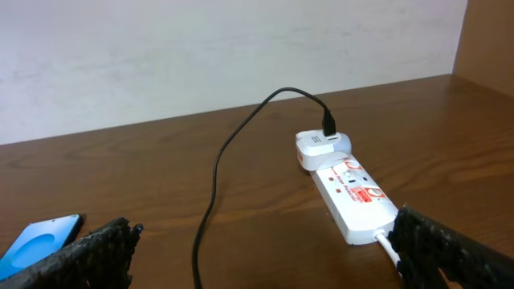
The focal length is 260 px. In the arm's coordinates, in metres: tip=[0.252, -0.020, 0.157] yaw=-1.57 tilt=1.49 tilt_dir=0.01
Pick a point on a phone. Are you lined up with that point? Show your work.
Phone: at (46, 235)
Spot straight below the gripper: below the image
Offset right in the image ≈ -0.284 m
Offset up in the image ≈ 0.162 m
Image right, in the arm's axes = (cos(yaw), sin(yaw)) = (cos(-1.57), sin(-1.57)) = (0.001, -1.000)
Image up, in the arm's axes = (-sin(yaw), cos(yaw)) = (1.000, 0.001)
Move = offset right · image right + offset up · image up = -0.284 · (0.001, -1.000) + 0.162 · (1.000, 0.001) = (0.162, 0.284) m
Target = tip + move = (0.252, -0.020) + (0.162, 0.284) = (0.414, 0.264) m
Distance to move = √(0.162² + 0.284²) = 0.327 m
Lined up (within 0.02 m)? 0.327 ≥ 0.02, so no
